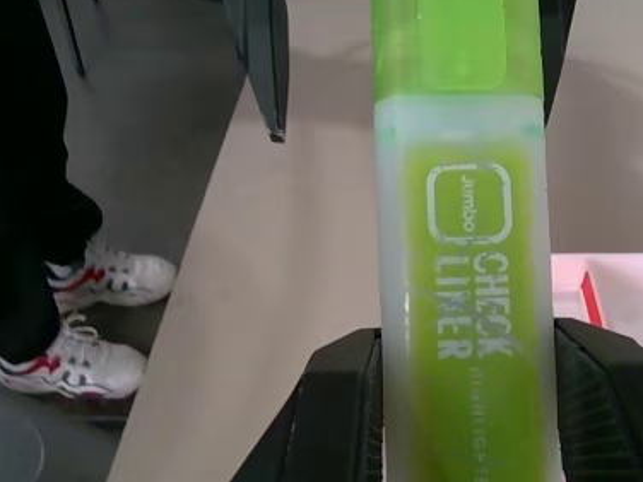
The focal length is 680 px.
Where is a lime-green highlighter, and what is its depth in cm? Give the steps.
Position in the image: (462, 260)
Endpoints: (380, 272), (550, 266)
Size in the image = √((550 - 380)² + (272 - 266)²) = 170 px
Actual size ≈ 2.3 cm
Depth = focal length · actual size / size in the image = 680 · 2.3 / 170 = 9.2 cm
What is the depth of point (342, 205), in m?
0.260
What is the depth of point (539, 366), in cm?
9.0
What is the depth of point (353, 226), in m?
0.252
